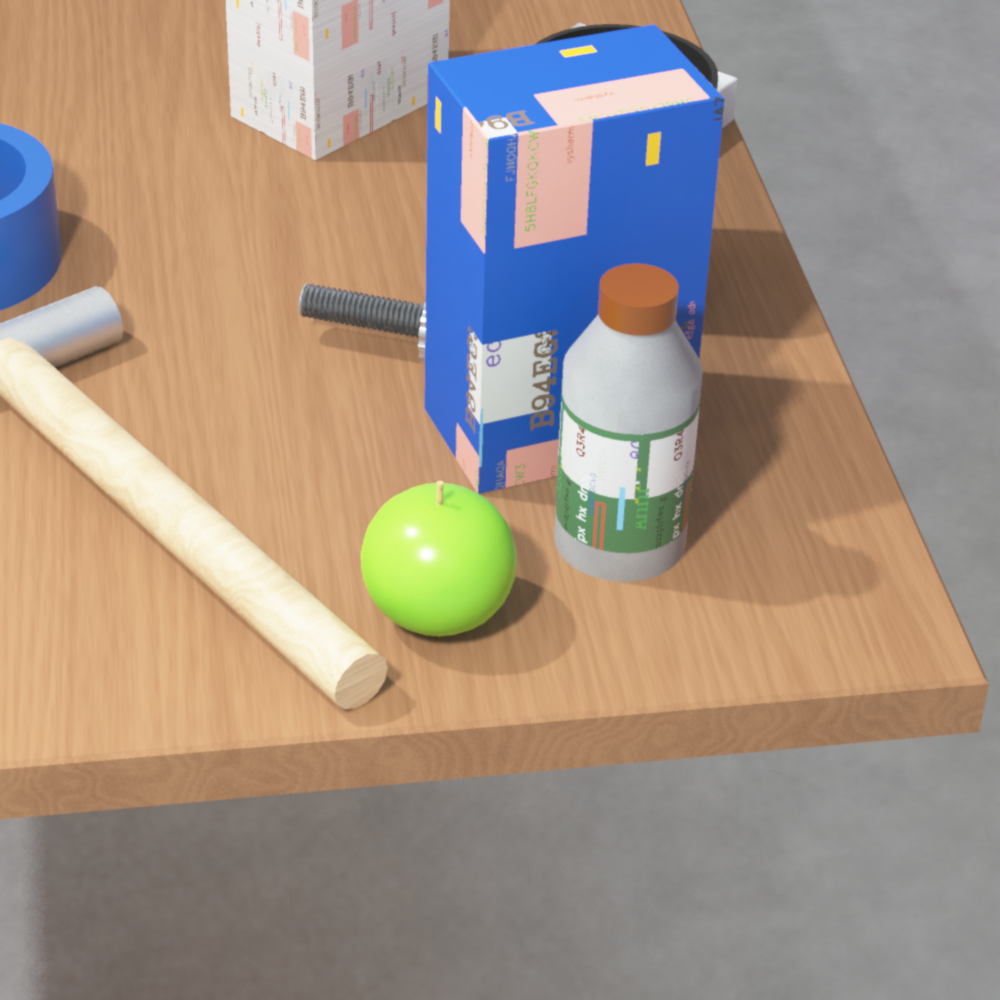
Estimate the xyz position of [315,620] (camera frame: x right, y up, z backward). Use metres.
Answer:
(-0.070, -0.046, -0.926)

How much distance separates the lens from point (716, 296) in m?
1.151

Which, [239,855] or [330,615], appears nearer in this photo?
[330,615]

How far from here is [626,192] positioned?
37.88 inches

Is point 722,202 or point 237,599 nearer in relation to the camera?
point 237,599

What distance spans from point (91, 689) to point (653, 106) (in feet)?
1.019

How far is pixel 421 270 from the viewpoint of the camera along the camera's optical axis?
3.812 feet

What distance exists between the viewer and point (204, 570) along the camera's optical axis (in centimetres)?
96.2

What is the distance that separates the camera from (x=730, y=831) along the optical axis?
5.871 feet

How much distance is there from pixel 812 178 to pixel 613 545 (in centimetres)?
160.2

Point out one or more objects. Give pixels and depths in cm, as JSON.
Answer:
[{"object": "bottle", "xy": [628, 432], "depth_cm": 94.1}]

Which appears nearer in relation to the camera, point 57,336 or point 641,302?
point 641,302

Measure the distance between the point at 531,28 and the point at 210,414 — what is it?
39.2cm

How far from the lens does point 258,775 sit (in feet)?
3.018

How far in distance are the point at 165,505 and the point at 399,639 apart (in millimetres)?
111

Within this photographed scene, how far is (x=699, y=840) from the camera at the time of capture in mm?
1782

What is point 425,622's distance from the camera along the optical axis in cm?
93.4

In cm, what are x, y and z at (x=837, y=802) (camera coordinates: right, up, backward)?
(25.1, -22.5, -181.6)
